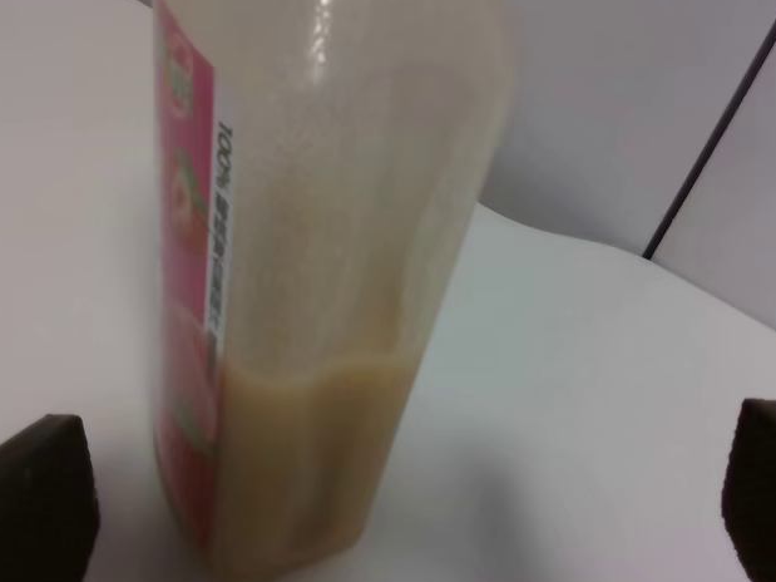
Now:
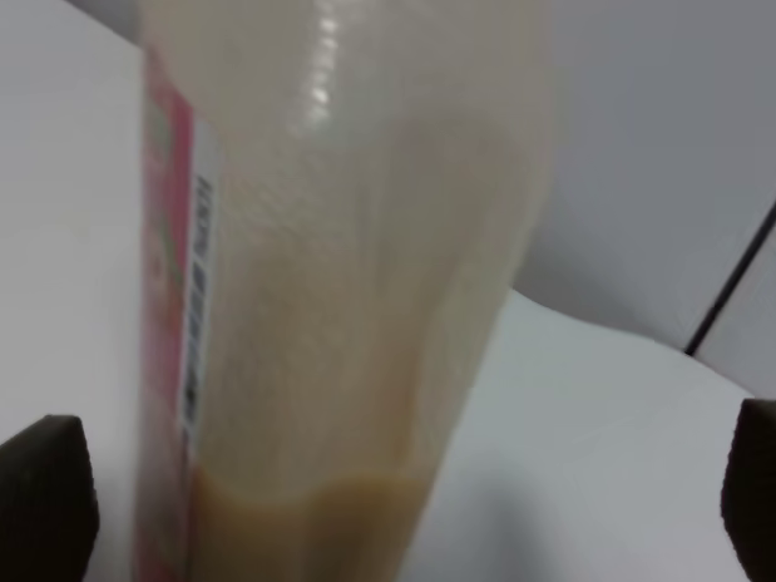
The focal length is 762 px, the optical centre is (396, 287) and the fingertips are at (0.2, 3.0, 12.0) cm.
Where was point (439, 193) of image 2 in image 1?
[415, 125]
